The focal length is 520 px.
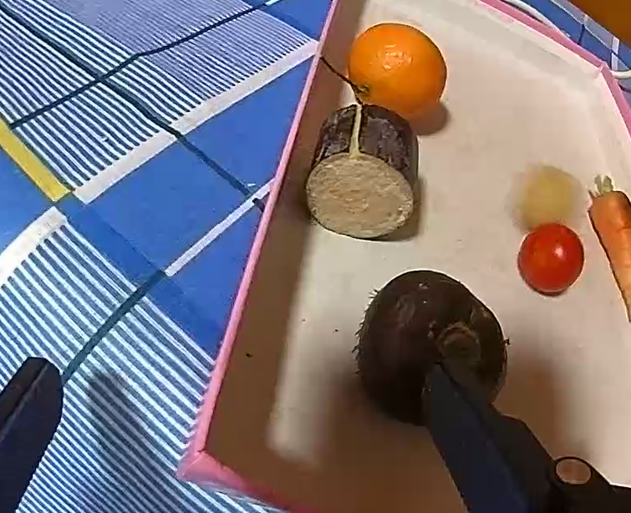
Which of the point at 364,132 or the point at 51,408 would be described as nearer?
the point at 51,408

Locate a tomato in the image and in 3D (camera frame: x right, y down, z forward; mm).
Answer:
[551,258], at (88, 2, 178)

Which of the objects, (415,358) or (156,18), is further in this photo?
(156,18)

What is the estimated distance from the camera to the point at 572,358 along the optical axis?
179 mm

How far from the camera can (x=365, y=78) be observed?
194mm

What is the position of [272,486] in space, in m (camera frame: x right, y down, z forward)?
(-0.009, 0.058, 0.120)

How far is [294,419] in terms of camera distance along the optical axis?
5.24 inches

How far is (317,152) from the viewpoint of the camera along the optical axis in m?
0.158

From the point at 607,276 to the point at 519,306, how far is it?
6.8 centimetres

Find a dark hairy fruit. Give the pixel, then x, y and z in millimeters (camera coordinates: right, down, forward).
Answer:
(421, 332), at (28, 20, 133)

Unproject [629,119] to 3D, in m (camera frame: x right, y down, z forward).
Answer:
(0.193, -0.076, 0.260)

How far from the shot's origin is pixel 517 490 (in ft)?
0.247

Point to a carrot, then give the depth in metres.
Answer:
(618, 236), 0.211 metres

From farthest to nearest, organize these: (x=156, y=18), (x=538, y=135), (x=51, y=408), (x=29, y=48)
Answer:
(x=538, y=135)
(x=156, y=18)
(x=29, y=48)
(x=51, y=408)

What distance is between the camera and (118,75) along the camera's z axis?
0.599 feet

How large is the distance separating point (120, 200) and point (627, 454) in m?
0.207

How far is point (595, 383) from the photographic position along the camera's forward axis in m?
0.176

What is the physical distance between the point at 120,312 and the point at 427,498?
10.1 centimetres

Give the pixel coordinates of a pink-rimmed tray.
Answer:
[292,173]

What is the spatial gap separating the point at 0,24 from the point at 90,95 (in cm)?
7.0

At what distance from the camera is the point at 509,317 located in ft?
0.585
